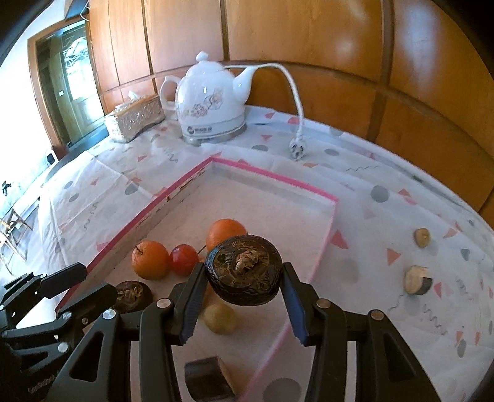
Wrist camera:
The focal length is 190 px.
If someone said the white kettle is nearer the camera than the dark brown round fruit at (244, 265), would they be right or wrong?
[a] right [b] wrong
[b] wrong
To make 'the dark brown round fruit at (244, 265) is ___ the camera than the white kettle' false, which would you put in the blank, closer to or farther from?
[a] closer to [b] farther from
[b] farther from
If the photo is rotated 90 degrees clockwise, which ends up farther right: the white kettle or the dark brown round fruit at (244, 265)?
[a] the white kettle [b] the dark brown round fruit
[a] the white kettle
